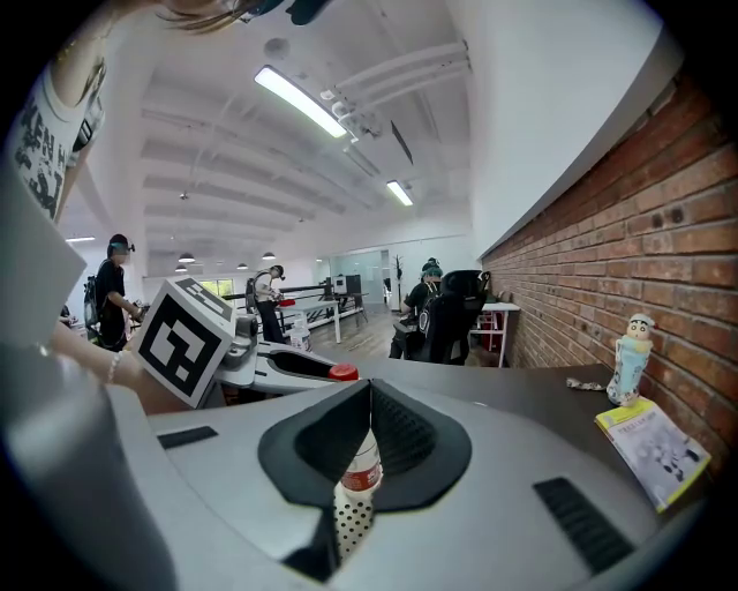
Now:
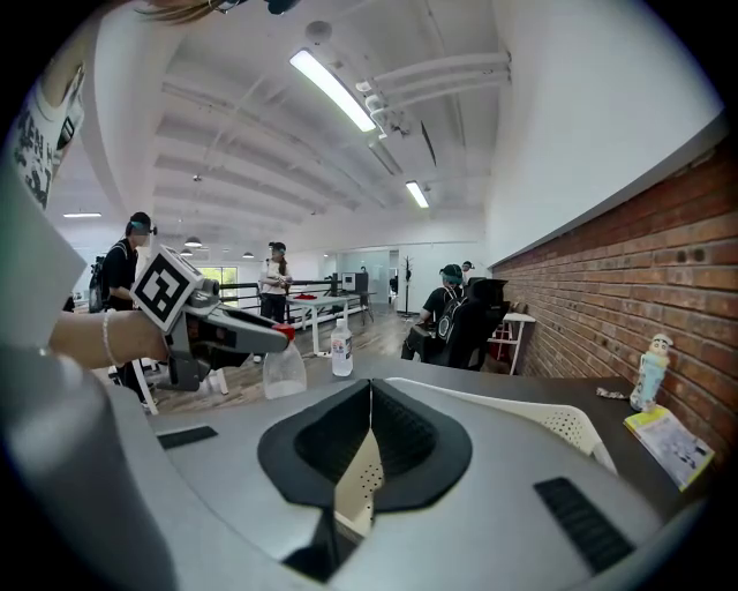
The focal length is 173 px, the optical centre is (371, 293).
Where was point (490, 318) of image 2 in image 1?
[468, 309]
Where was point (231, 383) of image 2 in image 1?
hidden
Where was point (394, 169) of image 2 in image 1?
[372, 170]
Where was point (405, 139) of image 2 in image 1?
[376, 140]
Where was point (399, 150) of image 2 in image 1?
[373, 152]
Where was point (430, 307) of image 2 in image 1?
[411, 303]
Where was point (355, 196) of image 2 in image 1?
[341, 200]
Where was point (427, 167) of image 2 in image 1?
[404, 166]
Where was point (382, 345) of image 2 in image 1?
[373, 345]
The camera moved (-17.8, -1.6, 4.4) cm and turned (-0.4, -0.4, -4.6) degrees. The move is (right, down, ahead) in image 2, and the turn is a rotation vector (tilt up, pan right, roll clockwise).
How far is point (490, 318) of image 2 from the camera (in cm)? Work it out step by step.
Match in image 1: (468, 309)
Lens distortion: too large to triangulate
Estimated depth ≈ 107.9 cm
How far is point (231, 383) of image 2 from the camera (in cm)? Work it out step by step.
Match in image 1: hidden, so can't triangulate
Estimated depth ≈ 151.5 cm
